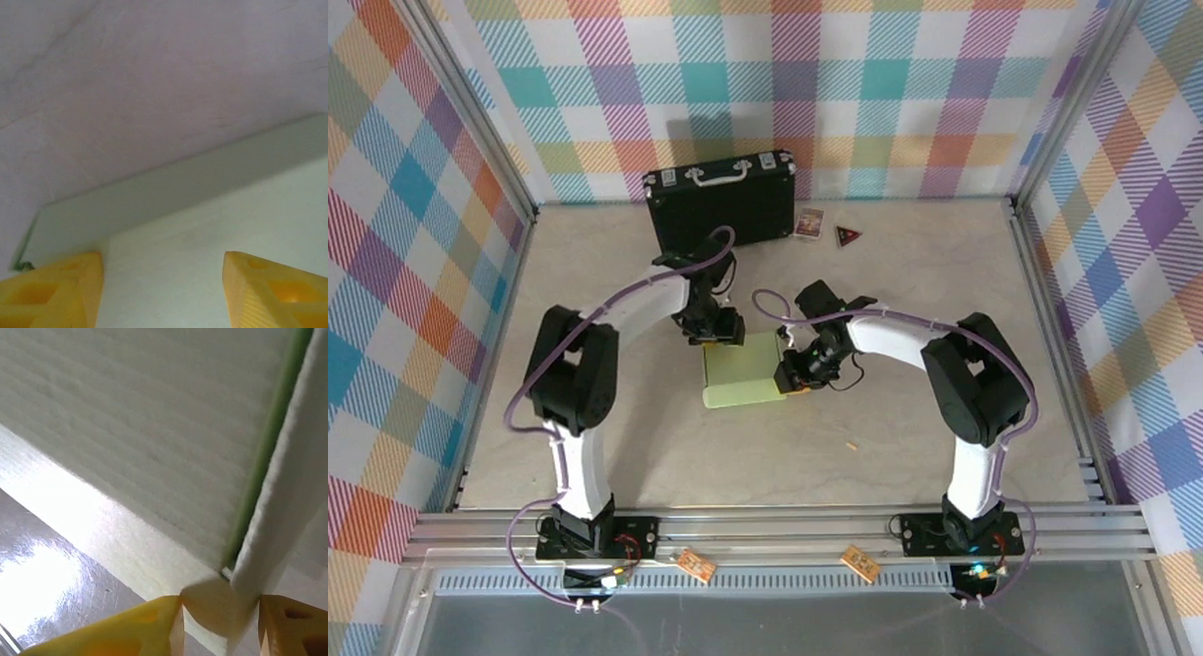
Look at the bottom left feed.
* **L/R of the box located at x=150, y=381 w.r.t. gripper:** Left.
